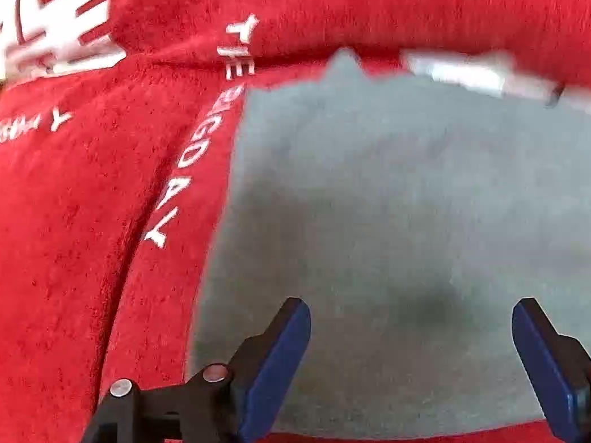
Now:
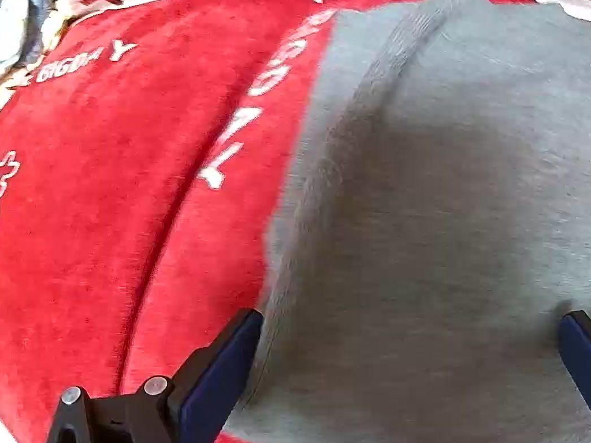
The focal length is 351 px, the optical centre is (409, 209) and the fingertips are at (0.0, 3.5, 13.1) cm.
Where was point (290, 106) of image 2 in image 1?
[215, 176]
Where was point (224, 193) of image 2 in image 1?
[168, 251]
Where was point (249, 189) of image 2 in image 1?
[190, 246]
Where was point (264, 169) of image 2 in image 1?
[200, 230]
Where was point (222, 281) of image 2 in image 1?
[179, 323]
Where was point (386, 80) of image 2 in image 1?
[291, 151]
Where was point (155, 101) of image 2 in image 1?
[96, 171]
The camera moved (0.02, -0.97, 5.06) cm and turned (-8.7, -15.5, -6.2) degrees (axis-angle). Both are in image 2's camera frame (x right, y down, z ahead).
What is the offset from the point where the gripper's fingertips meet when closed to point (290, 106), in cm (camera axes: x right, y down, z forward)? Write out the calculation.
Match in image 1: (215, 176)
Lens distortion: too large to triangulate
Depth ≈ 19.1 cm
Right of the camera ≈ -7.0 cm
Down from the camera ≈ -6.0 cm
Offset = (right, down, depth) - fingertips = (-7.0, -6.0, 19.1) - (0.0, 3.5, 13.1) = (-7.0, -9.5, 6.0) cm
Is that point where the fingertips would close? no
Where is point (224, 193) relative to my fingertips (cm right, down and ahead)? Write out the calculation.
Match in image 1: (168, 251)
Lens distortion: too large to triangulate
Depth ≈ 16.5 cm
Right of the camera ≈ -9.6 cm
Down from the camera ≈ -0.8 cm
Offset = (right, down, depth) - fingertips = (-9.6, -0.8, 16.5) - (0.0, 3.5, 13.1) = (-9.6, -4.3, 3.4) cm
Is that point where the fingertips would close? no
